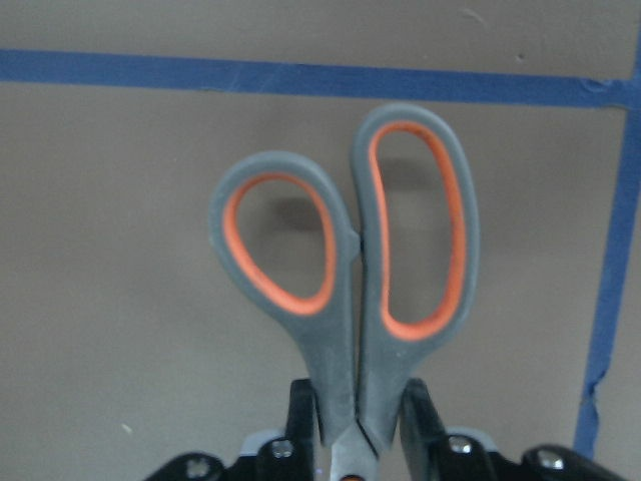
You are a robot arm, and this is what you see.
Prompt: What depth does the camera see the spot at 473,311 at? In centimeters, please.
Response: From where the picture was taken, the spot at 473,311 is about 17.3 cm away.

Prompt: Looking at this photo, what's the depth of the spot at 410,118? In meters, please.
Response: Along the camera's viewing axis, the spot at 410,118 is 0.149 m out.

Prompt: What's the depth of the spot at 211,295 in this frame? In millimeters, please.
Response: The camera is separated from the spot at 211,295 by 166 mm.

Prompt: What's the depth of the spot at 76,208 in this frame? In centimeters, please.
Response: Measured from the camera, the spot at 76,208 is 15.7 cm away.

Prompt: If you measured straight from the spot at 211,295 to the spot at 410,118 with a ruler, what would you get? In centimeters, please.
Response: As the crow flies, the spot at 211,295 to the spot at 410,118 is 9.1 cm.

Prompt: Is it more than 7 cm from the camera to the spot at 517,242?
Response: yes

